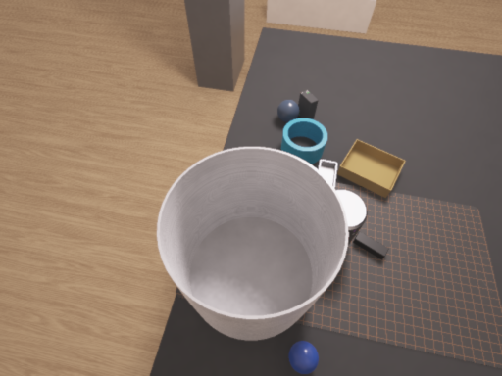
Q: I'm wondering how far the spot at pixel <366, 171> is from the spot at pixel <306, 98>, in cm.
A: approx. 21.2 cm
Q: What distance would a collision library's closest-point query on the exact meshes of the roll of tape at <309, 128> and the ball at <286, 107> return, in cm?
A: approx. 2.5 cm
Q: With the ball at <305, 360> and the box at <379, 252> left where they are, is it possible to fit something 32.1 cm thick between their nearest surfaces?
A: no
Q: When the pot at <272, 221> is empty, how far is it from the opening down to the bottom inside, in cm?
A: approx. 19.6 cm
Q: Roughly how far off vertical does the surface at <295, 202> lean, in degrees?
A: approx. 2 degrees
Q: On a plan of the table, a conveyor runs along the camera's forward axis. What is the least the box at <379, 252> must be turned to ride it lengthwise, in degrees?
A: approx. 55 degrees
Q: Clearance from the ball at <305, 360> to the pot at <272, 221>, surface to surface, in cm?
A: approx. 2.3 cm
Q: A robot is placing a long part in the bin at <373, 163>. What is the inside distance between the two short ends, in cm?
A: approx. 10.5 cm
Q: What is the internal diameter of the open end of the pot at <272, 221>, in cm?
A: approx. 22.3 cm
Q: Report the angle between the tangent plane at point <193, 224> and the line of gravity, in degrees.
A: approx. 2 degrees
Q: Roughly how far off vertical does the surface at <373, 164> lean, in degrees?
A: approx. 89 degrees
